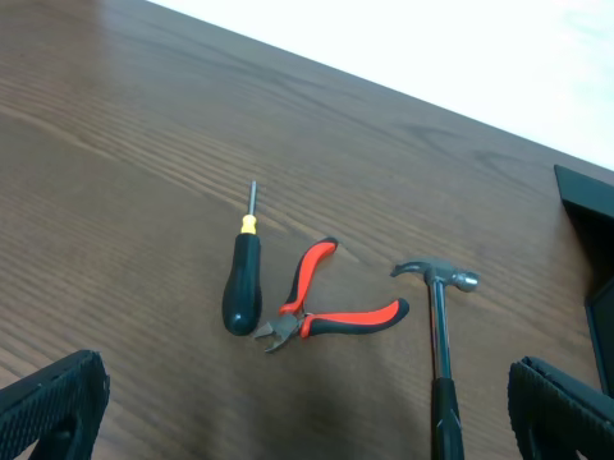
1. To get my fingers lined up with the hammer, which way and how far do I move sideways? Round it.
4 in right.
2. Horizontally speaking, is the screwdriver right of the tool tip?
nope
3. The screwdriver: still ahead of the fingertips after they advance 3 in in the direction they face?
yep
